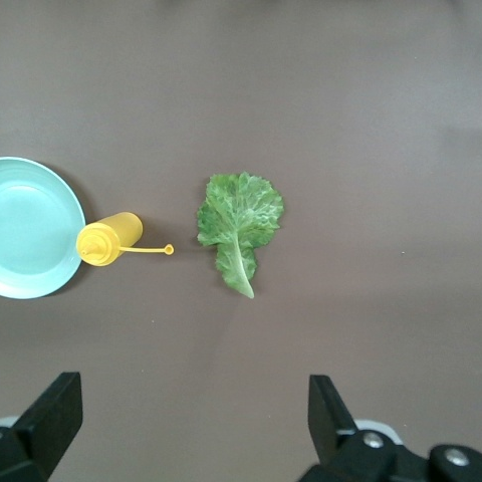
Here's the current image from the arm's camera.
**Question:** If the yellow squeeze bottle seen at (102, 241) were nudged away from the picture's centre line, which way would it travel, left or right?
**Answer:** Left

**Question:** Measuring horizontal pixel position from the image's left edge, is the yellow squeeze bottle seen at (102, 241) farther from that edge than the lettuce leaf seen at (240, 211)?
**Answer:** No

